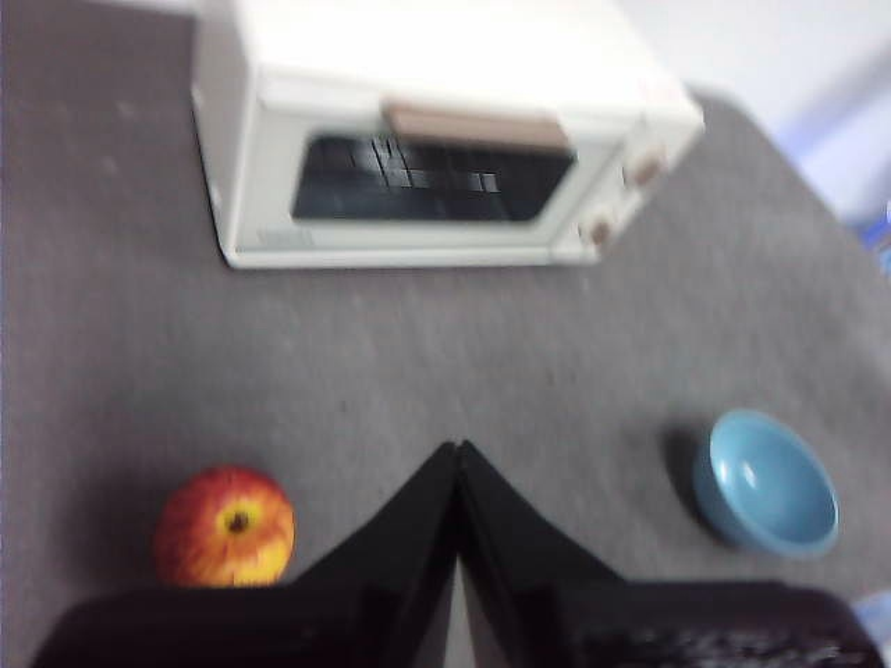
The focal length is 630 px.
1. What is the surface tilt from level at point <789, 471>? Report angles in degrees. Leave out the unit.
61
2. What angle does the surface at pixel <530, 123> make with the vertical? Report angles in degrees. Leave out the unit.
85
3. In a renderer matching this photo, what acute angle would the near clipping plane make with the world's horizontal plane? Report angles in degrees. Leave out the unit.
41
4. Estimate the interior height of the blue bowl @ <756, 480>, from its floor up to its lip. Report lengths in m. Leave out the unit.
0.050
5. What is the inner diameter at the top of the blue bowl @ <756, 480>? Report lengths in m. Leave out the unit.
0.105
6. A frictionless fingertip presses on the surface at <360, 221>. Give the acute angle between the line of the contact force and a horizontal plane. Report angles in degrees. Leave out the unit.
2
